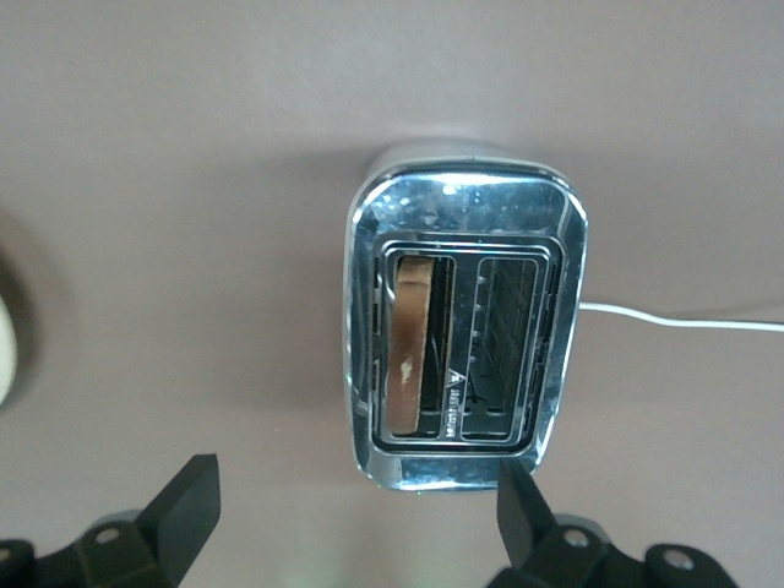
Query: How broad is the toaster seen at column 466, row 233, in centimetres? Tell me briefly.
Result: Something like 15.4cm.
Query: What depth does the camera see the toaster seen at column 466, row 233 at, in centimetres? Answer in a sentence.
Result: I'd say 28.9cm.
